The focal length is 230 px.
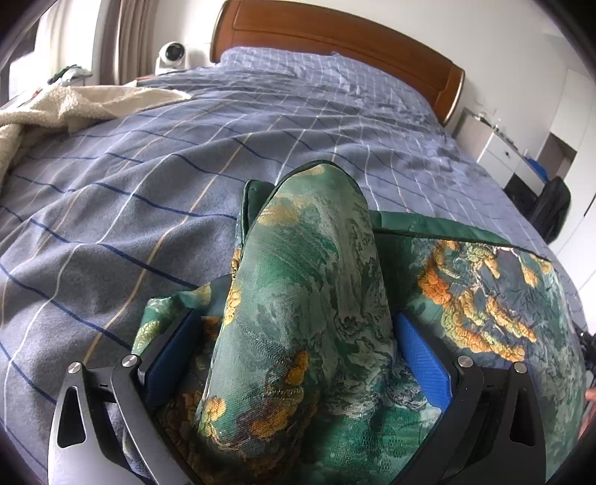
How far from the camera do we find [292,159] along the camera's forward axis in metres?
0.23

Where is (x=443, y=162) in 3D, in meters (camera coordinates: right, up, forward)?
(0.395, 0.232, 0.497)

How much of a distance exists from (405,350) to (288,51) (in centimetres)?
156.1

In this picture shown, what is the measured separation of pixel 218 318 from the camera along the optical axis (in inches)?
4.13

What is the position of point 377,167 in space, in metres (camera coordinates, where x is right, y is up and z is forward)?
(0.116, 0.115, 0.301)

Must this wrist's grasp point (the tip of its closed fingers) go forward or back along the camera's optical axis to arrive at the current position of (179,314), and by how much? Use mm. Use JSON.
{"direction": "back", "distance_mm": 37}

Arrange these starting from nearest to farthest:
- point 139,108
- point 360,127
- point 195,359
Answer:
point 195,359 < point 139,108 < point 360,127

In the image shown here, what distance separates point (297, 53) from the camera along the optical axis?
102.1 cm

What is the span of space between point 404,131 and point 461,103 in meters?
1.51

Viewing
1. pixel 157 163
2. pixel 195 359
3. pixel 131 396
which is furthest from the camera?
pixel 157 163

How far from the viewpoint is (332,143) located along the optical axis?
29.5 centimetres

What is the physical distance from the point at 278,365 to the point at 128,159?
0.688 feet

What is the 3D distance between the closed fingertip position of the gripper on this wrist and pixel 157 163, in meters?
0.16

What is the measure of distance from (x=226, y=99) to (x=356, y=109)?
42.8cm

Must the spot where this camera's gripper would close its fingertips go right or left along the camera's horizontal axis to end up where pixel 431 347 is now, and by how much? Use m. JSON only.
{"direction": "right", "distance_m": 0.053}

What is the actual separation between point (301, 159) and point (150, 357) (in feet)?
0.74

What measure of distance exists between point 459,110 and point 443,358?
7.278 ft

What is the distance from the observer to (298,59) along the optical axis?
3.299 feet

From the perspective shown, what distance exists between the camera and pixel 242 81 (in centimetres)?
57.9

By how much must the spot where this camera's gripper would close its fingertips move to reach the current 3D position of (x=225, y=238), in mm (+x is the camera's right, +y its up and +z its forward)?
(-44, 41, 9)

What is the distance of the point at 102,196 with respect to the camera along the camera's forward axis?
0.404 ft

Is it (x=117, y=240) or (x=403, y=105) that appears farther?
(x=403, y=105)

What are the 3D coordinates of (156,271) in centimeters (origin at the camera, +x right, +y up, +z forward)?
(-7.8, -1.3, 11.0)

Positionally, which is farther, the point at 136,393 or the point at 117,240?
the point at 117,240

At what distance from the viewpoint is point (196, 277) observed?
4.64 inches

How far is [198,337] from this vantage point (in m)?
0.10

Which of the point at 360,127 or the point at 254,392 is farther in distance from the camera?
the point at 360,127
